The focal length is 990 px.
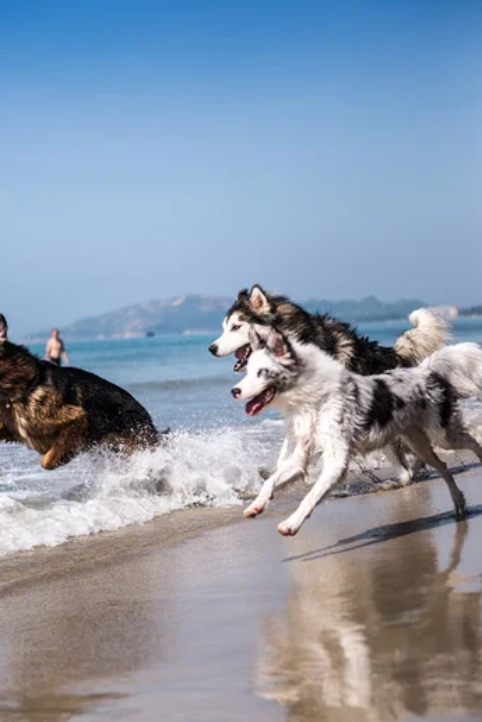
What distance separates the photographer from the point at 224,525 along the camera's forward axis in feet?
24.8

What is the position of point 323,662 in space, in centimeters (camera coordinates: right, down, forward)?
(32, 118, 386)

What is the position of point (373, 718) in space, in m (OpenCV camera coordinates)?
(0.43, 1.16, 3.22)

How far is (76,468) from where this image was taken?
1092 centimetres

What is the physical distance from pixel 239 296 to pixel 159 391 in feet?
51.0

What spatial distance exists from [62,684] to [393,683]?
1322 millimetres

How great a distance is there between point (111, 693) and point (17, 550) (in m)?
3.35

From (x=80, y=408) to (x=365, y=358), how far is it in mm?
2715

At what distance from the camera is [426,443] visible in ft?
23.6

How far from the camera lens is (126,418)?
9.80 meters

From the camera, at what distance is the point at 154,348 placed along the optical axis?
77.0 meters

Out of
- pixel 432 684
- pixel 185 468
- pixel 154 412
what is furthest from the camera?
pixel 154 412

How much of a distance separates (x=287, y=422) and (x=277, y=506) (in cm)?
195

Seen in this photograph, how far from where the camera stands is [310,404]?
635 centimetres

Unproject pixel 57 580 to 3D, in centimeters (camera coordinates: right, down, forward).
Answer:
(-110, 132, 596)

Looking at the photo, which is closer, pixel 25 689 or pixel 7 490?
pixel 25 689

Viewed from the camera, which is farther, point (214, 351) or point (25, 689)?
point (214, 351)

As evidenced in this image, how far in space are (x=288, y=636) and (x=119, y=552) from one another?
273cm

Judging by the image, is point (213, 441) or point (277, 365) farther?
point (213, 441)

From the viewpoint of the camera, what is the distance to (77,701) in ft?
12.2

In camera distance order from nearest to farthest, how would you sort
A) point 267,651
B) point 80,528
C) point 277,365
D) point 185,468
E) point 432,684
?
point 432,684 → point 267,651 → point 277,365 → point 80,528 → point 185,468

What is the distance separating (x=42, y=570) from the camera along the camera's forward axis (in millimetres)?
6294

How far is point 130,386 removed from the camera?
2677cm
